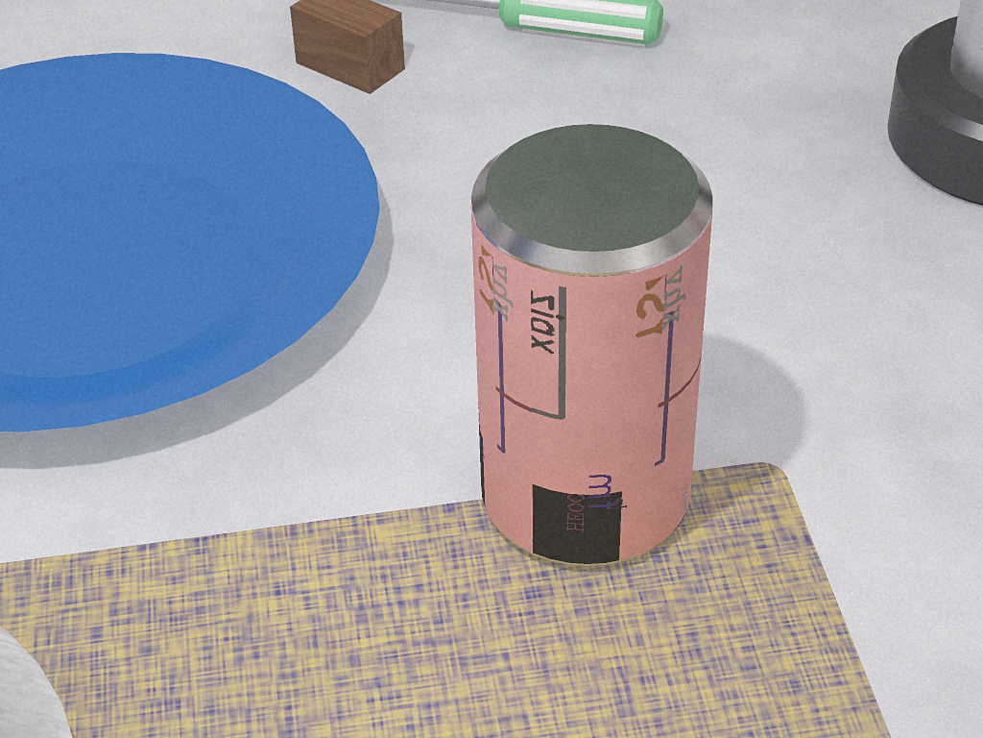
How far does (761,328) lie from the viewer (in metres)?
0.627

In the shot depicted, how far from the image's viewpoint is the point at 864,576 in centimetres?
54.2

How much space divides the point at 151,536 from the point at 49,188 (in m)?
0.190

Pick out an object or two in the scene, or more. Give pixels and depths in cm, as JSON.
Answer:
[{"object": "can", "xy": [588, 339], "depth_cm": 47.9}]

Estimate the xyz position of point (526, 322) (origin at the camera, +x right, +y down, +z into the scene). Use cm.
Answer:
(0.9, -1.3, 48.2)

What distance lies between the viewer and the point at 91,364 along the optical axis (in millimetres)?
614

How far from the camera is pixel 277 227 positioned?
0.664m

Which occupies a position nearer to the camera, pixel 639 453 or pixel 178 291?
pixel 639 453

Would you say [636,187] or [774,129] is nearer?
[636,187]

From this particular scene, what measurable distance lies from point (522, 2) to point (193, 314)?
0.727 ft

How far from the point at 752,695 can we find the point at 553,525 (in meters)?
0.076

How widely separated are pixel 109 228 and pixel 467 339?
0.488 ft

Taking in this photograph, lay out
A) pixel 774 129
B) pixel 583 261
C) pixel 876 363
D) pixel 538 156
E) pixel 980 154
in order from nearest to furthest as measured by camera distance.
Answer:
pixel 583 261 < pixel 538 156 < pixel 876 363 < pixel 980 154 < pixel 774 129

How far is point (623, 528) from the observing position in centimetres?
53.1

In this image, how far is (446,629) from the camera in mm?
528

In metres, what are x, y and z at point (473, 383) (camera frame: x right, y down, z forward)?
(-0.006, 0.005, 0.609)

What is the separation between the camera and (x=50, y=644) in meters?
0.527

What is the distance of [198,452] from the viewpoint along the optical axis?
1.926ft
